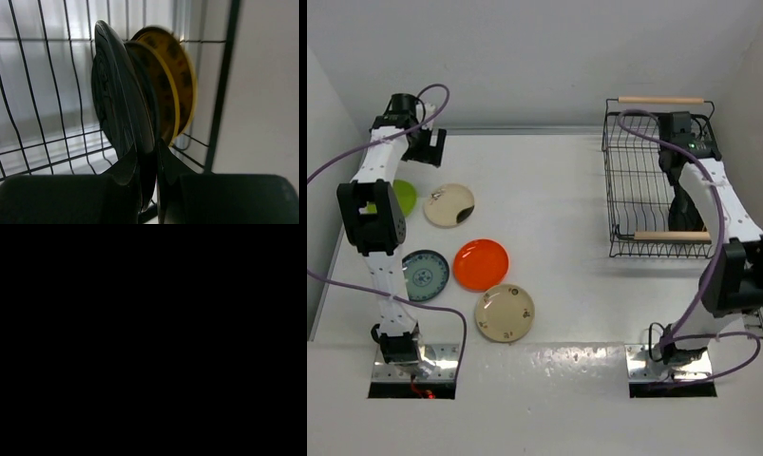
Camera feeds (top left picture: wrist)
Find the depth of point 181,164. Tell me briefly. Roughly 9.1cm from the viewpoint.
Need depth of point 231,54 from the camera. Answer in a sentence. That's 19.1cm.
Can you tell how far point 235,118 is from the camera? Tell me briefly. Looks like 33.2cm.
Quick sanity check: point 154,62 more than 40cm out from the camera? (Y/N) N.
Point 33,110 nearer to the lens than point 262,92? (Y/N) Y.
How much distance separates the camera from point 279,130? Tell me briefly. Close to 27.2cm.
